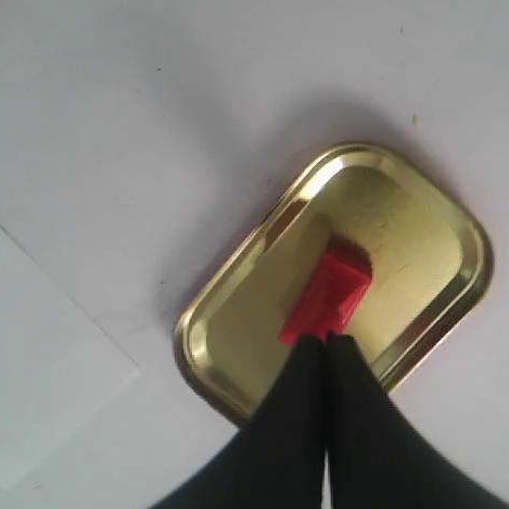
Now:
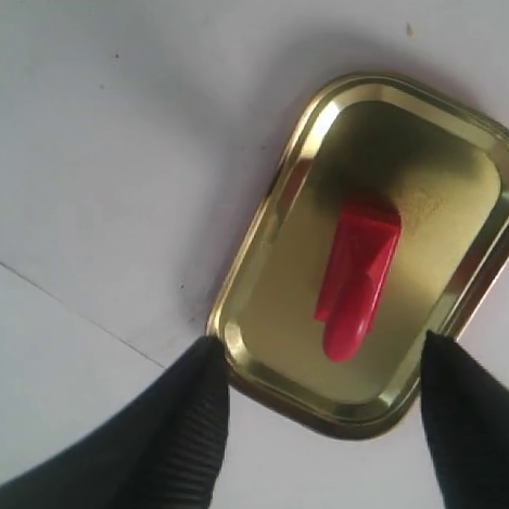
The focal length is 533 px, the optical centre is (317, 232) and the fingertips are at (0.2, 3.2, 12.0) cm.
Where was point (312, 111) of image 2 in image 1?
[318, 161]
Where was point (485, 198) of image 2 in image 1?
[446, 271]
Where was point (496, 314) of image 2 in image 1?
[433, 372]
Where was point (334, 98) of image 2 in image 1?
[340, 156]
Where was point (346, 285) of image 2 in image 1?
[316, 315]
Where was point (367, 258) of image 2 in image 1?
[338, 297]
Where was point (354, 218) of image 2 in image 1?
[333, 260]
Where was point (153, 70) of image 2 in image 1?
[189, 89]
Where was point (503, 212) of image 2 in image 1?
[457, 286]
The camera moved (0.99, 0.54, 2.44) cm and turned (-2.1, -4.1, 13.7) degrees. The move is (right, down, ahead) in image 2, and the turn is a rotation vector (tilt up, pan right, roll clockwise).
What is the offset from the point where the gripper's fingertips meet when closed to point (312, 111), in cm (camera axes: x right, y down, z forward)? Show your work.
In image 1: (318, 161)
Lens distortion: small
Corrected for the turn = (318, 161) rotated by (2.1, 4.1, -13.7) degrees = (337, 138)
Shift in y = 138 − 111 = 27 px
Pixels from centre = 138 − 232 = -94 px
Depth = (focal length × move down − pixels from centre × move ahead) / shift = (533 × 0.54 − (-94) × 2.44) / 27 = (287.82 − (-229.36)) / 27 = 517.18 / 27 = 19.2 cm
Right of the camera = (x − centre x) × depth / focal length = (312 − 317) × 19.2 / 533 = -0.2 cm
Down from the camera = (y − centre y) × depth / focal length = (111 − 232) × 19.2 / 533 = -4.4 cm
Offset = (right, down, depth) − fingertips = (-0.2, -4.4, 19.2) − (0.2, 3.2, 12.0) = (-0.4, -7.6, 7.2) cm
Would closing now pinch that exact spot? no
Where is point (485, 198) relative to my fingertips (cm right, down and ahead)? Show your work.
In image 1: (446, 271)
Lens distortion: small
Corrected for the turn = (446, 271) rotated by (2.1, 4.1, -13.7) degrees = (490, 215)
Shift in y = 215 − 198 = 17 px
Pixels from centre = 215 − 232 = -17 px
Depth = (focal length × move down − pixels from centre × move ahead) / shift = (533 × 0.54 − (-17) × 2.44) / 17 = (287.82 − (-41.48)) / 17 = 329.3 / 17 = 19.4 cm
Right of the camera = (x − centre x) × depth / focal length = (485 − 317) × 19.4 / 533 = 6.1 cm
Down from the camera = (y − centre y) × depth / focal length = (198 − 232) × 19.4 / 533 = -1.2 cm
Offset = (right, down, depth) − fingertips = (6.1, -1.2, 19.4) − (0.2, 3.2, 12.0) = (5.9, -4.4, 7.4) cm
Would closing now pinch that exact spot? no
